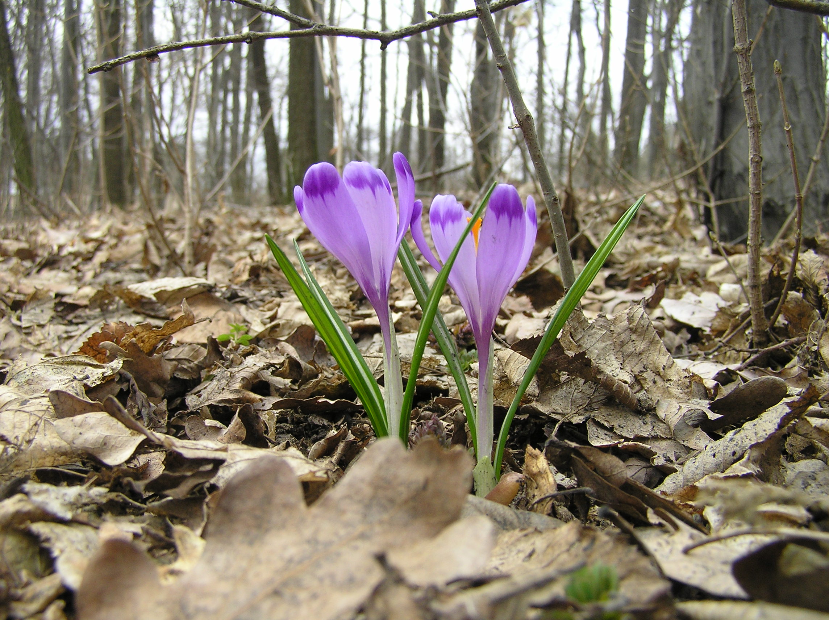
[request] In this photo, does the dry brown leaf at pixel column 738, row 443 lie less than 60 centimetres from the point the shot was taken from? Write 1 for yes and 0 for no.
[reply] 1
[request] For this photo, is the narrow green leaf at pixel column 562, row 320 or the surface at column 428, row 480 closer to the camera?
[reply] surface at column 428, row 480
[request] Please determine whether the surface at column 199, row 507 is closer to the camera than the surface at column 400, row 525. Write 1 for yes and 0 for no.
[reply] 0
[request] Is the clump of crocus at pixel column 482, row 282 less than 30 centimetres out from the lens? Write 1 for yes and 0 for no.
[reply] 1
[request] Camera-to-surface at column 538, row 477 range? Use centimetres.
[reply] 23.6
